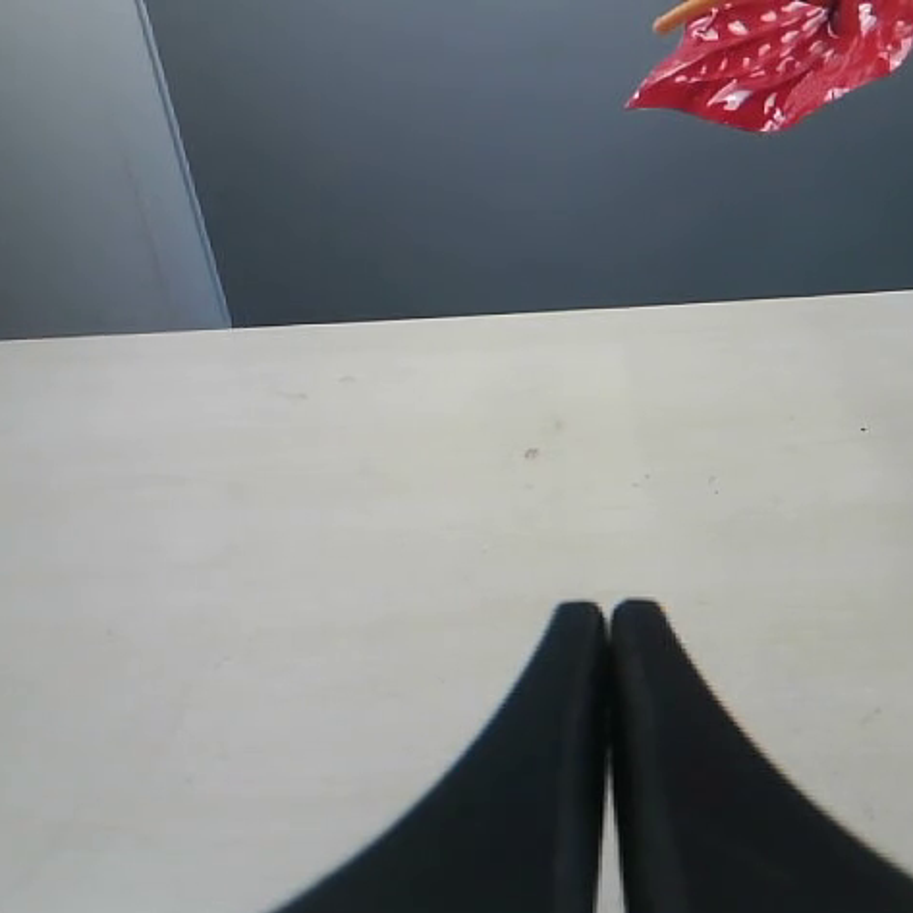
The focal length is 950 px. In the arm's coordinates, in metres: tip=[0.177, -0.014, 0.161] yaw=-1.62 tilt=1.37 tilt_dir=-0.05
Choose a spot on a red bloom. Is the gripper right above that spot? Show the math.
Red bloom: at (782, 55)
Going straight down, the gripper lands: below the image
Error right in the image ≈ 0.064 m
Error up in the image ≈ 0.255 m
Image right, in the arm's axes = (cos(yaw), sin(yaw)) = (cos(-1.62), sin(-1.62)) = (-0.049, -0.999)
Image up, in the arm's axes = (-sin(yaw), cos(yaw)) = (0.999, -0.049)
Move = error right × image right + error up × image up = 0.064 × (-0.049, -0.999) + 0.255 × (0.999, -0.049) = (0.252, -0.076) m
New position = tip + move = (0.177, -0.014) + (0.252, -0.076) = (0.429, -0.090) m
Length of the move = √(0.252² + (-0.076)²) = 0.263 m
Lined up (within 0.02 m)? 0.263 ≥ 0.02, so no
